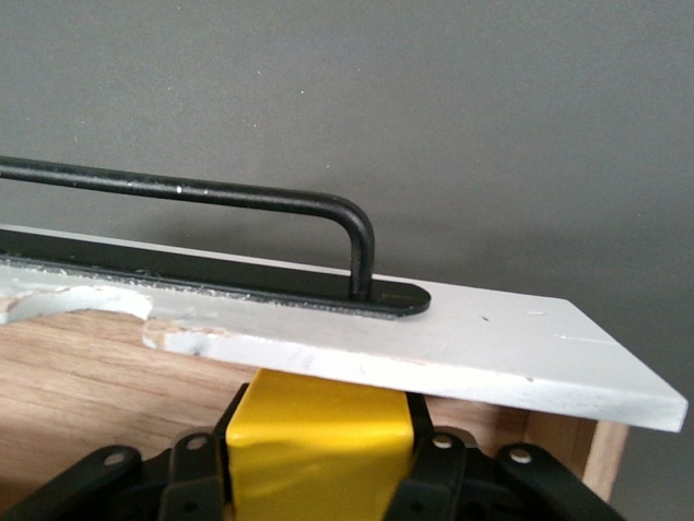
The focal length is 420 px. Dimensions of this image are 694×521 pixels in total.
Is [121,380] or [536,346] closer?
[536,346]

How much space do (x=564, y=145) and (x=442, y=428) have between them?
215 millimetres

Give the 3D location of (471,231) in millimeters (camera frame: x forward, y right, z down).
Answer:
(283, 83, -20)

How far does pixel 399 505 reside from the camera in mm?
84

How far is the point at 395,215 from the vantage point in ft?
0.936

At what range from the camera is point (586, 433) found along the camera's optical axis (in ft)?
0.450

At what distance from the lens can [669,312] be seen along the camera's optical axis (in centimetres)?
28.3

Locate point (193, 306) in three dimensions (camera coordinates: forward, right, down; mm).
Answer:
(133, -48, 14)

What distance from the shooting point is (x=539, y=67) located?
256 millimetres

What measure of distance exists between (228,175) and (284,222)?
0.049m

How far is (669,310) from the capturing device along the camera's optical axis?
282mm

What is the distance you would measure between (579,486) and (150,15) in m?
0.326

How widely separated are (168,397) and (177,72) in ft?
0.680

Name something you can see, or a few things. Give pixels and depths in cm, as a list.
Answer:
- block (314, 452): 12.0 cm

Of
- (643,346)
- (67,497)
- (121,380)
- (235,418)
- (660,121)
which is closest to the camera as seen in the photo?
(67,497)

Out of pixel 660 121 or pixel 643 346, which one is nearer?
pixel 660 121

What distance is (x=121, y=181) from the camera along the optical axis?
0.146 m

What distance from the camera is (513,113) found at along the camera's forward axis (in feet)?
0.865
